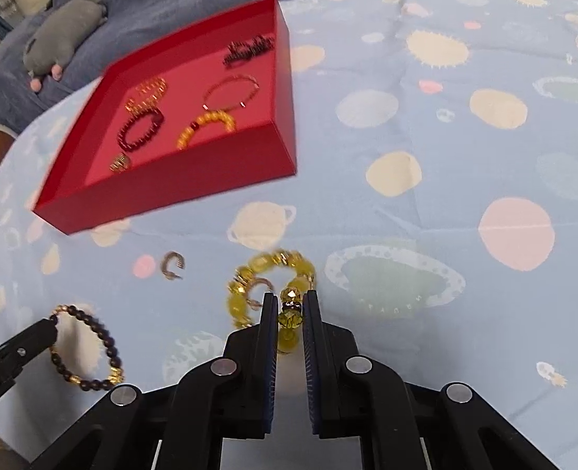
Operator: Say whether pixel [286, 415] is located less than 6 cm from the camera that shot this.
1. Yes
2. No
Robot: 2
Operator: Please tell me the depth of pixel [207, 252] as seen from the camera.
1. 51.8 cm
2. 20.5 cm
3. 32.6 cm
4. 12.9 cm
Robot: 2
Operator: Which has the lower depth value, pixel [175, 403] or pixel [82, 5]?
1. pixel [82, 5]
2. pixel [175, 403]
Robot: 2
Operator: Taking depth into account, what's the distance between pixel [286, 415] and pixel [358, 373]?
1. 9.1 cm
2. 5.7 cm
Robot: 1
